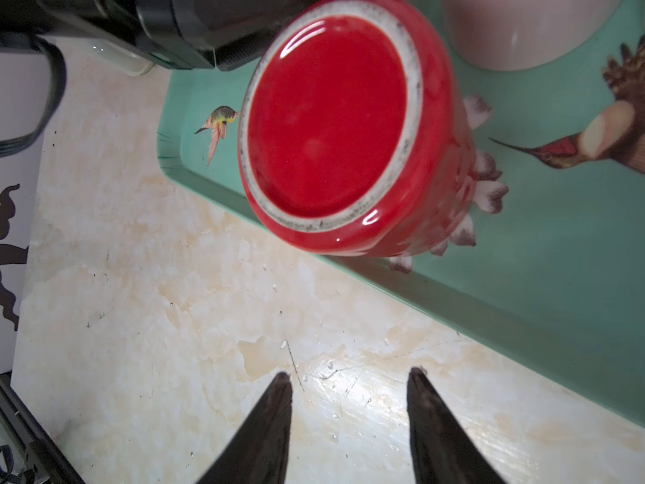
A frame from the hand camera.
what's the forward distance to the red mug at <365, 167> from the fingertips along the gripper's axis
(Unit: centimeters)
For the fingertips to be even with the red mug at <365, 167>, the arm must advance 2.3 centimeters.
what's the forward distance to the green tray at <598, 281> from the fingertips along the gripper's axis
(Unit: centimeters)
For the fingertips to be even with the green tray at <598, 281>, the arm must advance 3.8 centimeters.
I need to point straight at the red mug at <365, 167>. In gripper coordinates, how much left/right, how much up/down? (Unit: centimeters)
To center the red mug at <365, 167> on the tool axis, the gripper moves 0.4 centimeters right and 6.7 centimeters up.
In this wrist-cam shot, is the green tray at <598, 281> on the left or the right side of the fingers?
Relative to the gripper, the green tray at <598, 281> is on the right.
